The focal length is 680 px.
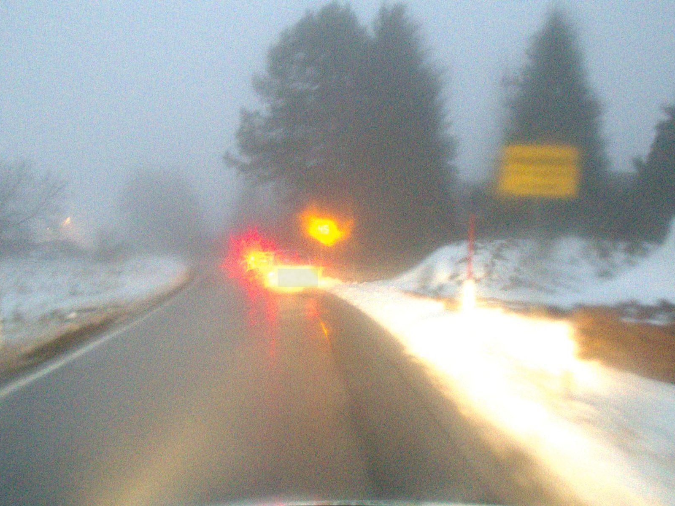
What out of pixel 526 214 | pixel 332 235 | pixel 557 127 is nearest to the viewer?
pixel 557 127

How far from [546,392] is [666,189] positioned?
92.2ft

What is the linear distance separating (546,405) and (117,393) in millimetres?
4344

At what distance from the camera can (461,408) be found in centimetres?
682

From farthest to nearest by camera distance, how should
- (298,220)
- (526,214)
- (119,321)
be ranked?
(298,220) → (526,214) → (119,321)

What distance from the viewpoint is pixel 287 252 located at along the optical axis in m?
21.5

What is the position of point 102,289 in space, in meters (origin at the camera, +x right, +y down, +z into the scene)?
(-7.86, 1.18, 22.78)

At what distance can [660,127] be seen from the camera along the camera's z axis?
107ft

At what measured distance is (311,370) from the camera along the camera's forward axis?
845cm

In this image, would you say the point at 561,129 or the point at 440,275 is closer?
the point at 440,275

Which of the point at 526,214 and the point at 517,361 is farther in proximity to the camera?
the point at 526,214

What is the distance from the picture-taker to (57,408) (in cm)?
663

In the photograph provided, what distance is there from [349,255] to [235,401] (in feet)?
66.5

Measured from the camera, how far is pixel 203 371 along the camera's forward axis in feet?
27.7

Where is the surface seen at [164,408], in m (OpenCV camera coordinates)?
(-1.67, 1.43, 6.57)

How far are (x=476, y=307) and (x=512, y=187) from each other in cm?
322

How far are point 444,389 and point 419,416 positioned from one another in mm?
1364

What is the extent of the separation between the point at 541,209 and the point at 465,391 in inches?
831

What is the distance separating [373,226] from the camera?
27.7 meters

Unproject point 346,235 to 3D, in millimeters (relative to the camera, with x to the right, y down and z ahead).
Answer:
(364, -699, 29103)

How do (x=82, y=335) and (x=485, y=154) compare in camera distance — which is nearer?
(x=485, y=154)

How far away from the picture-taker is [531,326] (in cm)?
852

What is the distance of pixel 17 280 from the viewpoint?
9.36 meters
